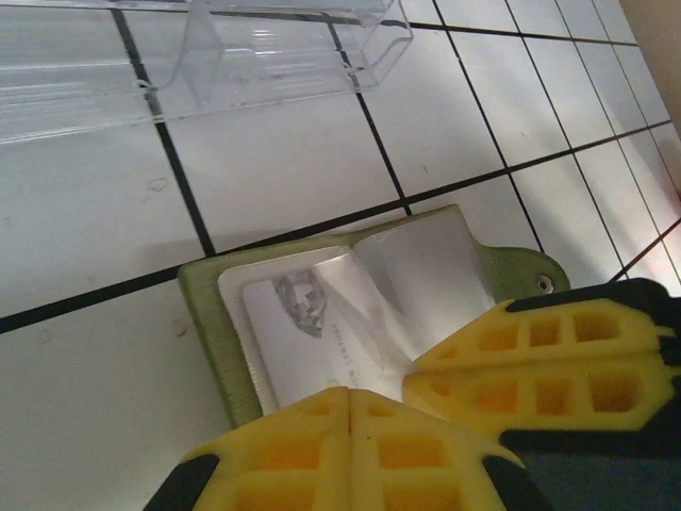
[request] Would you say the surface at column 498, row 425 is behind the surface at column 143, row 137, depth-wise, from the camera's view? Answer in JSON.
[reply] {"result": false}
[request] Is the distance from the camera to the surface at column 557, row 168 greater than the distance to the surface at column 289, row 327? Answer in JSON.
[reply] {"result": true}
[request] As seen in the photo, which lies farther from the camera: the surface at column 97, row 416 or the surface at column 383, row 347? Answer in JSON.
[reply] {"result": "surface at column 383, row 347"}
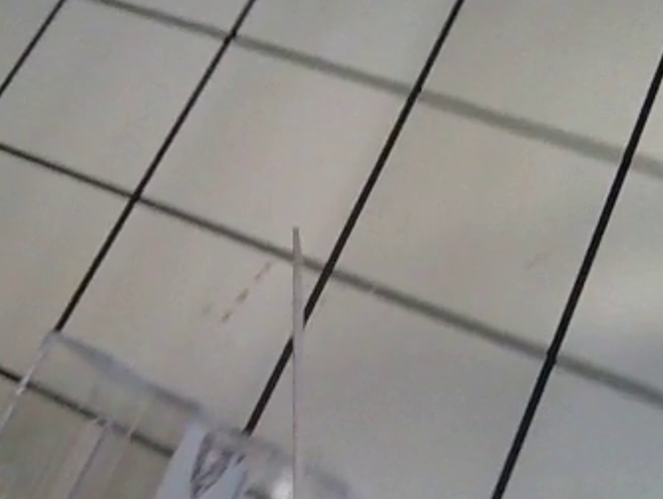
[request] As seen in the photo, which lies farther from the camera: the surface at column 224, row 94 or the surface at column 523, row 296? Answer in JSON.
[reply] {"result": "surface at column 224, row 94"}
